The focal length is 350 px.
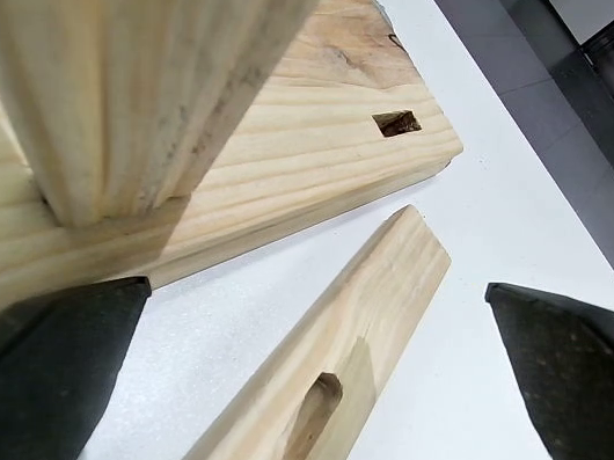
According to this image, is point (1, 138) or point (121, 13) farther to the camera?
point (1, 138)

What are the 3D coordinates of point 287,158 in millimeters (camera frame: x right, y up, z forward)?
(-7, 27, 135)

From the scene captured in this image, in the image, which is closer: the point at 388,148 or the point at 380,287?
the point at 380,287

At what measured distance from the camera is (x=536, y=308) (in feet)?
0.24

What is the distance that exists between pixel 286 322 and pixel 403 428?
0.218 ft

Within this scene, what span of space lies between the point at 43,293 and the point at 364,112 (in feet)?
0.48

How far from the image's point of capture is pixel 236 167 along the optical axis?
0.12m

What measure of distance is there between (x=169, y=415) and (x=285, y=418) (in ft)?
0.11

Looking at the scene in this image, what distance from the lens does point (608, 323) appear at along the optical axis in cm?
6.0

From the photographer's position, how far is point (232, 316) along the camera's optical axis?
12.3cm

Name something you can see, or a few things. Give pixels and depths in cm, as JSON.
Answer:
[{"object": "board", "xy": [241, 165], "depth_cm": 12.3}, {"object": "loose leg", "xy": [323, 374], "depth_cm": 10.7}]

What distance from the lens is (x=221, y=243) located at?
112mm

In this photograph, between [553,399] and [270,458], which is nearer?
[553,399]

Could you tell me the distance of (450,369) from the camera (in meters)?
0.17

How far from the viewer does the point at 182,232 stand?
102mm

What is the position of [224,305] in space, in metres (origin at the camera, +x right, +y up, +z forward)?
(-0.029, -0.027, 0.123)

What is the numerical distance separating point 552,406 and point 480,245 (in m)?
0.18

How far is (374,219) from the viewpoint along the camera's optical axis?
0.613 ft
